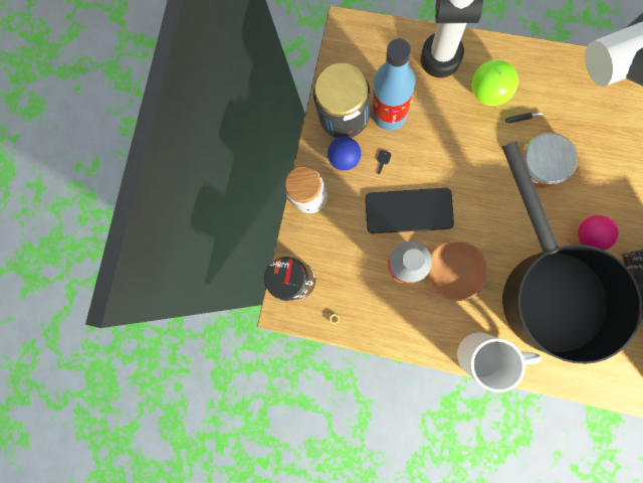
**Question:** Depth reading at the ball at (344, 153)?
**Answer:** 31.6 inches

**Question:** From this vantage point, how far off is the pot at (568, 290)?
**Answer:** 31.5 inches

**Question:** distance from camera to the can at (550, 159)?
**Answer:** 31.2 inches

